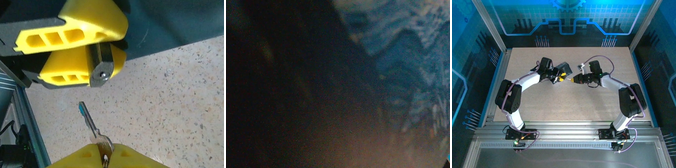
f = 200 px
Operator: Q: distance between the aluminium frame rail at pixel (x=28, y=121) and the small padlock at pixel (x=101, y=67)? (Unit: inches)
Robot: approx. 19.8 inches
Operator: The small padlock at pixel (x=101, y=67) — depth? (Unit: inches)
Robot: approx. 4.5 inches
Operator: depth from camera for the silvery key at pixel (x=91, y=126)
(Unit: inches)
Robot: approx. 3.8 inches
Operator: How much distance separates the camera from the aluminium frame rail at pixel (x=28, y=121)? (Unit: inches)
Robot: approx. 21.4 inches
Operator: Identify the one closer to the camera: point (x=75, y=65) or point (x=121, y=143).
Robot: point (x=75, y=65)
